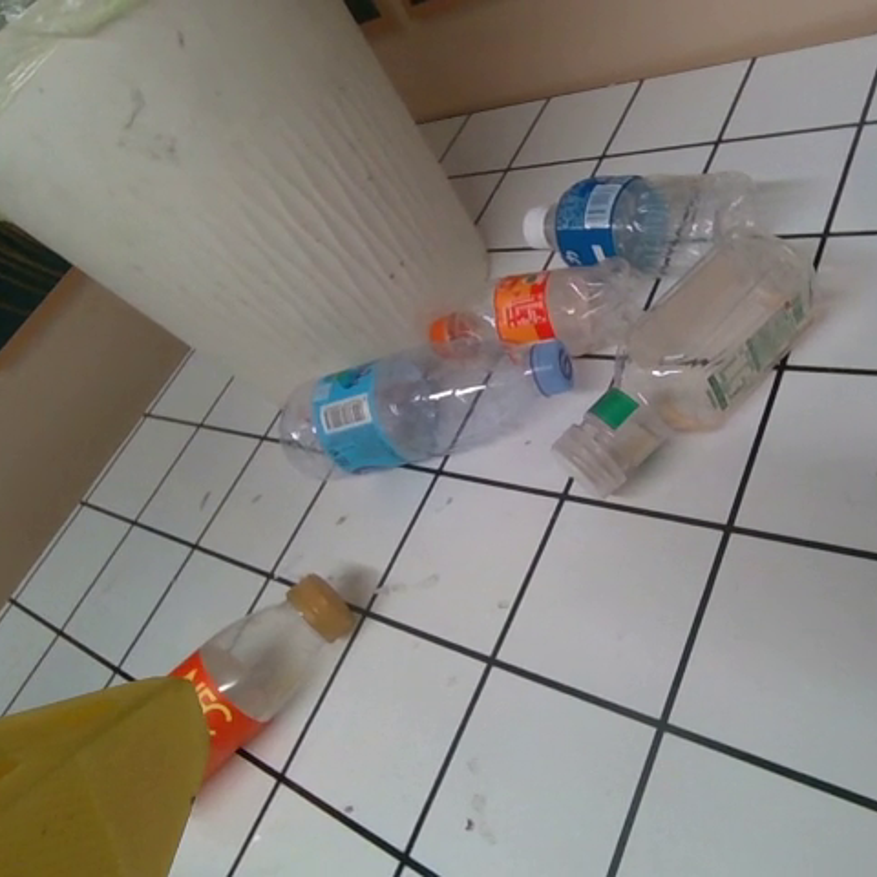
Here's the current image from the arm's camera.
How far forward is the small orange-banded bottle located at column 256, row 662, measured from the fingertips along where the gripper points? Reply in plain English. Answer: 23.6cm in the pointing direction.
Does the end effector need a leftward or rightward shift to align with the small orange-banded bottle located at column 256, row 662? Reply in plain English. Answer: That's left.
